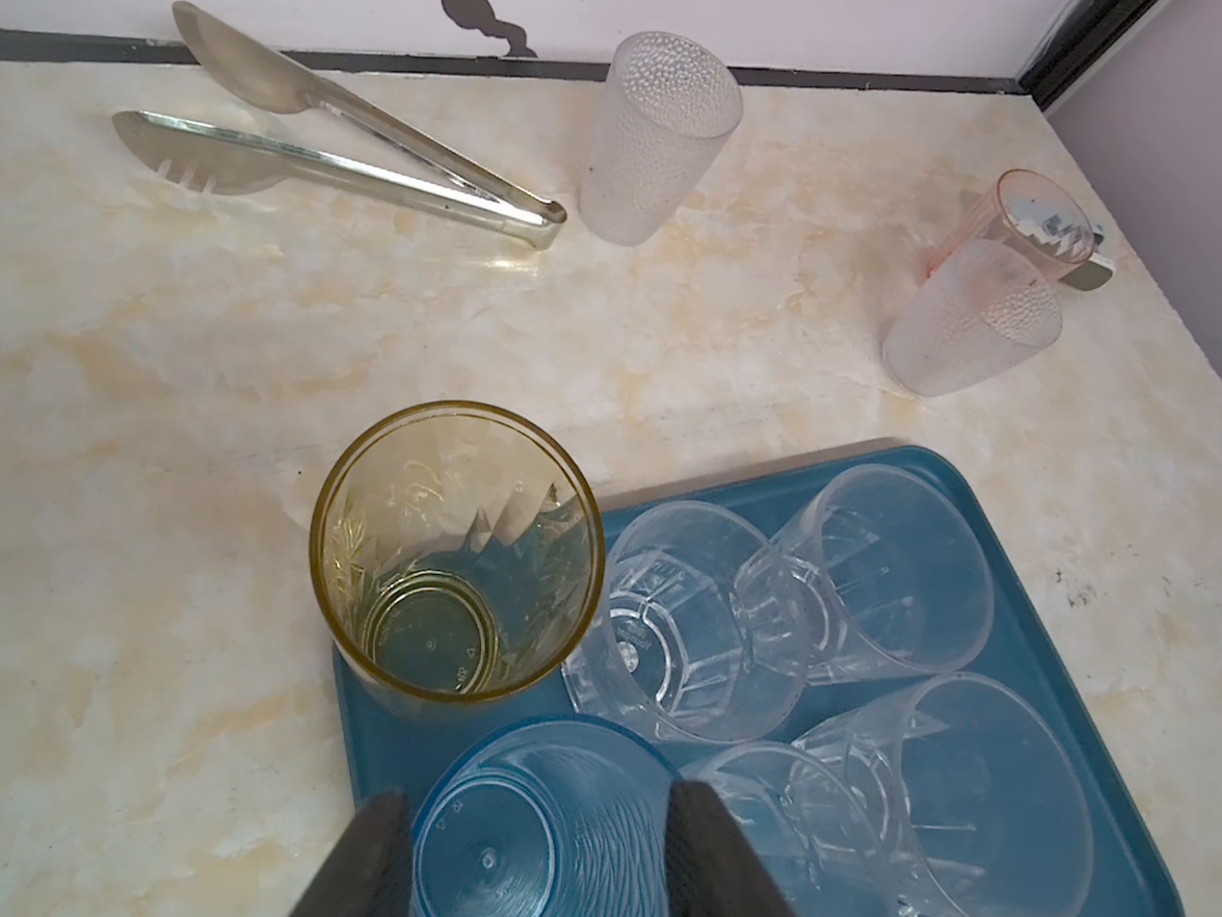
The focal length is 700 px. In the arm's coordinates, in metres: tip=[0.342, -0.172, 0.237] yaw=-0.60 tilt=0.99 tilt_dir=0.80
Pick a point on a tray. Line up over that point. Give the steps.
Tray: pixel (401, 755)
Where the gripper would land: (399, 840)
Offset right in the picture ≈ -0.002 m
Offset up in the picture ≈ 0.029 m
Picture right, in the arm's axes = (cos(yaw), sin(yaw)) = (cos(-0.60), sin(-0.60)) = (0.825, -0.565)
Picture up, in the arm's axes = (-sin(yaw), cos(yaw)) = (0.565, 0.825)
Move = offset right × picture right + offset up × picture up = -0.002 × (0.825, -0.565) + 0.029 × (0.565, 0.825) = (0.015, 0.025) m
New position = tip + move = (0.342, -0.172) + (0.015, 0.025) = (0.357, -0.147) m
Length of the move = √(0.015² + 0.025²) = 0.029 m
Lined up already (within 0.02 m)? 0.029 ≥ 0.02, so no
